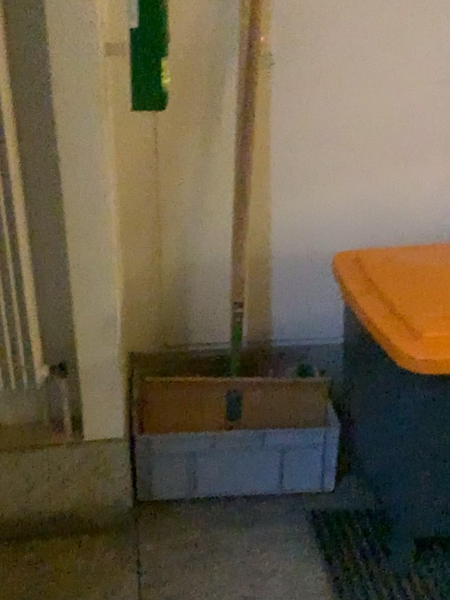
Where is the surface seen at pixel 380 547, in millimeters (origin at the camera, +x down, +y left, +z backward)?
(663, -418, -2155)

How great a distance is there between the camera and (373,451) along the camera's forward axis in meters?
2.01

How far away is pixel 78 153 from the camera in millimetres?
1815

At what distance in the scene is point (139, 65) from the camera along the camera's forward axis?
190 cm

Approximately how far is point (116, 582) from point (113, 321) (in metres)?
0.69

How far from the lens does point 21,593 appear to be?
1.98 m

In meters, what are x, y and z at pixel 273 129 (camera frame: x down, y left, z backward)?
(-0.48, -0.14, -2.32)

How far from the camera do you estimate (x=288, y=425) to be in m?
2.30

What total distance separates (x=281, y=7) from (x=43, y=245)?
0.90 metres

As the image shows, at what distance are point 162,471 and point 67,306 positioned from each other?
0.59 meters

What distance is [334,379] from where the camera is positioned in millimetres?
2287

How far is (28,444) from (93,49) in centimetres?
102

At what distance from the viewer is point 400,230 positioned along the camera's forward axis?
8.14 ft

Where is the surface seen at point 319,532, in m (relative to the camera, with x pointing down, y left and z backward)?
(0.64, -0.26, -2.22)

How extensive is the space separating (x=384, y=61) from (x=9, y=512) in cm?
160

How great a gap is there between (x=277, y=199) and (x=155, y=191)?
0.36 meters

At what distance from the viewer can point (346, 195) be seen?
243cm

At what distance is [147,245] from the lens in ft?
8.04
